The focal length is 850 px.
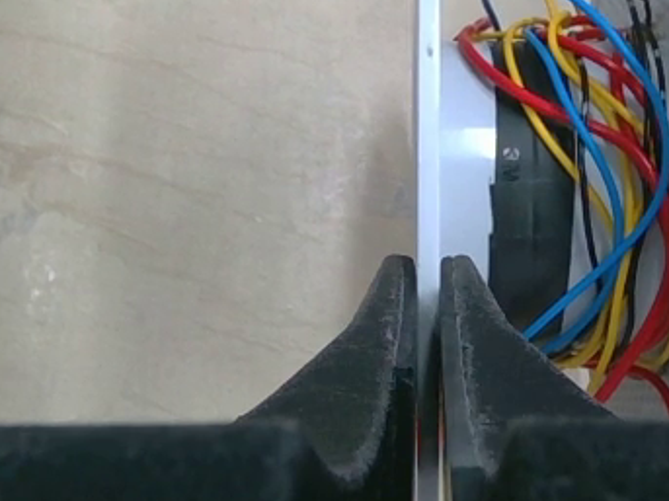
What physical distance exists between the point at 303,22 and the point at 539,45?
0.605 ft

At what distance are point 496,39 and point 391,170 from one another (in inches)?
5.82

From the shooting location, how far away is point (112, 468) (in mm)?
35

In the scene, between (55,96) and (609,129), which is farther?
(55,96)

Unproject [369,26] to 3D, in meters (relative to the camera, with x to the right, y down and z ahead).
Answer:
(0.015, -0.095, 0.352)

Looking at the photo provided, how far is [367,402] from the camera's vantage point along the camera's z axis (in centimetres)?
8.4

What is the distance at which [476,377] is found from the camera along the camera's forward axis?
90 mm

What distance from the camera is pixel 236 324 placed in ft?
1.058

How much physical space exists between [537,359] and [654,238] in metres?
0.092

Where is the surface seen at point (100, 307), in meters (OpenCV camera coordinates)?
(-0.084, 0.020, 0.324)

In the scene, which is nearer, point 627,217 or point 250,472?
point 250,472

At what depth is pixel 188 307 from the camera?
32.4 centimetres

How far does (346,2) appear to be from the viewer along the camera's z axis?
35.5cm

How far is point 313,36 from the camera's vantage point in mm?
351

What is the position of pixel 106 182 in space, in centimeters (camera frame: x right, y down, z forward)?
(-8.6, -2.7, 33.5)

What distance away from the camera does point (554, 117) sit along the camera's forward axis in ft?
0.585

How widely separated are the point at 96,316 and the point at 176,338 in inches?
1.18

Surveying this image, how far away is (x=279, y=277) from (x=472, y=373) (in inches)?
9.41

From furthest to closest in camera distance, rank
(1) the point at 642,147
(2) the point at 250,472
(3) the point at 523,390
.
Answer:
(1) the point at 642,147
(3) the point at 523,390
(2) the point at 250,472

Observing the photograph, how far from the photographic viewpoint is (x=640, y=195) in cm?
17.4

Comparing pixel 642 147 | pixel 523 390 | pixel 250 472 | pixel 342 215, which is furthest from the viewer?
pixel 342 215

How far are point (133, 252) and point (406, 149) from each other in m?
0.112

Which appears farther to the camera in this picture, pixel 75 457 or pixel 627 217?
pixel 627 217
